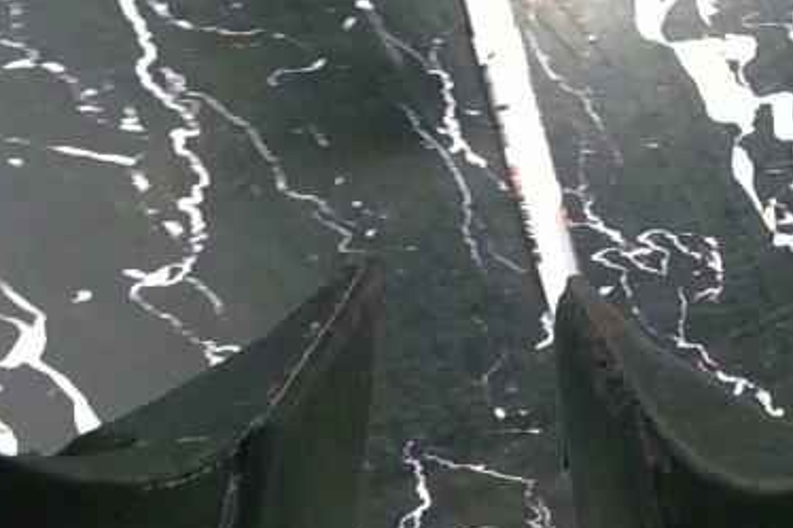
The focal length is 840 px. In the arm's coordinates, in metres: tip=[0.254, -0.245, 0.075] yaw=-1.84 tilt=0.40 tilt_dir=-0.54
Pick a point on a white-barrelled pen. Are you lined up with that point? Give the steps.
White-barrelled pen: pixel (499, 49)
Spot straight below the gripper: (438, 138)
Error right in the picture: about 0.013 m
Error up in the picture: about 0.024 m
Picture right, in the arm's axes = (cos(yaw), sin(yaw)) = (cos(-1.84), sin(-1.84)) = (-0.266, -0.964)
Picture up, in the arm's axes = (-sin(yaw), cos(yaw)) = (0.964, -0.266)
Move = error right * picture right + error up * picture up = 0.013 * (-0.266, -0.964) + 0.024 * (0.964, -0.266) = (0.020, -0.019) m
Goal = tip + move = (0.254, -0.245) + (0.020, -0.019) = (0.274, -0.264) m
Length of the move = sqrt(0.020^2 + (-0.019)^2) = 0.028 m
Lined up (within 0.02 m)? 0.028 >= 0.02, so no
